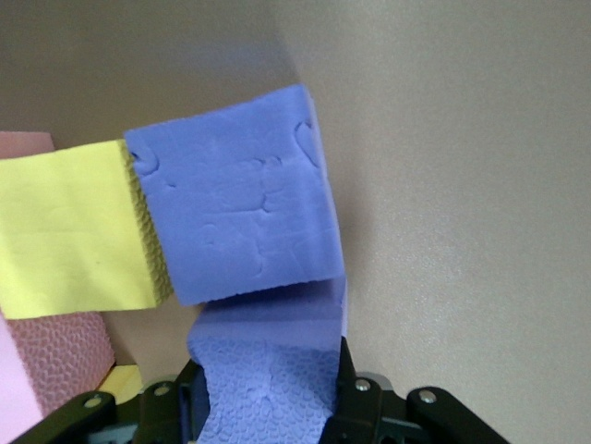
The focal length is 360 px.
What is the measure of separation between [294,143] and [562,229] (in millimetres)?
141

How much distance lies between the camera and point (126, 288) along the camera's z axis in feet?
0.406

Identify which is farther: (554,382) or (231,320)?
(554,382)

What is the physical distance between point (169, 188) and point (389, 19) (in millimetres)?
118

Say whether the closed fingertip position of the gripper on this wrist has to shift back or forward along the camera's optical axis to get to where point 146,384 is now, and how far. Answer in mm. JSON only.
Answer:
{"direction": "forward", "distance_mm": 38}

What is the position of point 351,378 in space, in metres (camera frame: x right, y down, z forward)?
(0.018, 0.052, 0.119)

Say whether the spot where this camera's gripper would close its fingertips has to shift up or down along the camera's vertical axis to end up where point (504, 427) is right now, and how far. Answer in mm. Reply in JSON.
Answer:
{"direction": "down", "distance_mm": 51}

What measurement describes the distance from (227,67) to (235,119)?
0.069m

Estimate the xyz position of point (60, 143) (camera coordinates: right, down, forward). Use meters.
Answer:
(-0.119, -0.040, 0.177)

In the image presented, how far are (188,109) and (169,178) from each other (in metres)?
0.069

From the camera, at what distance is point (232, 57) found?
0.162 m

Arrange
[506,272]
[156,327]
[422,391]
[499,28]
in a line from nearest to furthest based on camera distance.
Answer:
1. [422,391]
2. [499,28]
3. [506,272]
4. [156,327]

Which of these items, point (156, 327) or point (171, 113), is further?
point (156, 327)

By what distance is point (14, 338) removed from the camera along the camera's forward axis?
137mm

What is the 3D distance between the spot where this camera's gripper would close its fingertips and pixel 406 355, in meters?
0.073

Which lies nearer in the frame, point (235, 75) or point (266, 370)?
point (266, 370)

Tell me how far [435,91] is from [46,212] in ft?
0.527

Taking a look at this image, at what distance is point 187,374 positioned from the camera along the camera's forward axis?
125mm

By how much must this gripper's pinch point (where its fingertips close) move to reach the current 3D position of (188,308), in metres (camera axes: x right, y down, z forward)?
(-0.048, -0.014, 0.027)

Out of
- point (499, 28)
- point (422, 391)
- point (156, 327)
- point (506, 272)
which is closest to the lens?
point (422, 391)

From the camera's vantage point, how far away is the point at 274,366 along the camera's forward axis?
118mm

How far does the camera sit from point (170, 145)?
0.364ft

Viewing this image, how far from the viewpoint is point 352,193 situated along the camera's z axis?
17.1cm

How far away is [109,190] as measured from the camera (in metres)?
0.116

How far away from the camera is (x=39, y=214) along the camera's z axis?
0.120 metres

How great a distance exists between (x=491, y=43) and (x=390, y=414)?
0.501 feet

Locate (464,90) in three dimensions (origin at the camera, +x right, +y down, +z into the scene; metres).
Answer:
(0.074, -0.059, 0.157)
